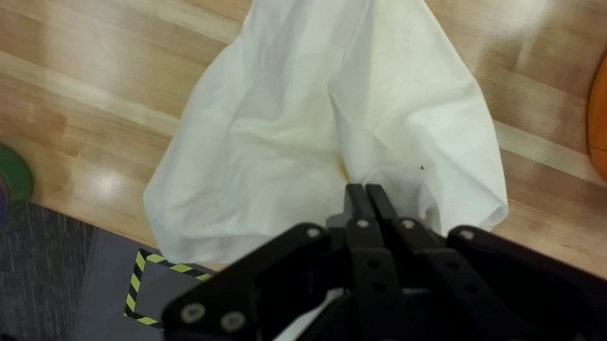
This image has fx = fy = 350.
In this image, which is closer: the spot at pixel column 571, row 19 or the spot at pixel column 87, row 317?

the spot at pixel column 571, row 19

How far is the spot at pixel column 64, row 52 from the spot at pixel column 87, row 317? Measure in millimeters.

2059 millimeters

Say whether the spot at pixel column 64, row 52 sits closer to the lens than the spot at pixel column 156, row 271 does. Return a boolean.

true

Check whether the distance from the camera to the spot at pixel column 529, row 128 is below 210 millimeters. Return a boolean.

false

